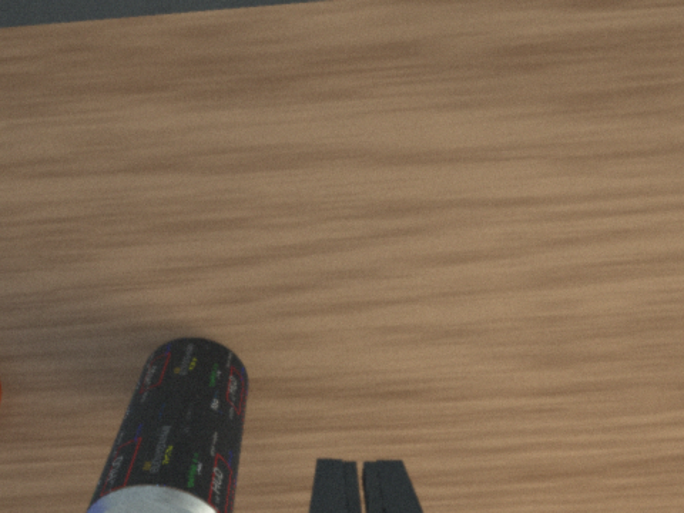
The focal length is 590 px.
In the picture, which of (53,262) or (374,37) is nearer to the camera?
(374,37)

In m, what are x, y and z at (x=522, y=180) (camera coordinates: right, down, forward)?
(0.096, -0.041, 0.321)

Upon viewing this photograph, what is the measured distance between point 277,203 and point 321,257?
0.041 metres

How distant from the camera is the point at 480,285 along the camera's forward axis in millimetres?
348

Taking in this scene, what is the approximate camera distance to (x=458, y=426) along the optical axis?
0.394 m

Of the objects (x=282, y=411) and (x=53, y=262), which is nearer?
(x=53, y=262)

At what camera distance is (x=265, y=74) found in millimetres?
288

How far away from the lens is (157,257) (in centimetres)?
32.7

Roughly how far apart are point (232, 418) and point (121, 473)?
6.9 cm

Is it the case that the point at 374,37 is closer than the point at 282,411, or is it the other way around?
the point at 374,37

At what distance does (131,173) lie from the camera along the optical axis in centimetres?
30.5

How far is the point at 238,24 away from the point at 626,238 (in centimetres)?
24.0

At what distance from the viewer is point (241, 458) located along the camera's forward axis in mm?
396

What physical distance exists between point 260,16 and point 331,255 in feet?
0.431

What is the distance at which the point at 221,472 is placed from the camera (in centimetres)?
27.3

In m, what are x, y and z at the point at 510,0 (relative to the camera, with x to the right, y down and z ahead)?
(0.079, -0.120, 0.282)

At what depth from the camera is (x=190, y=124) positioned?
296 millimetres
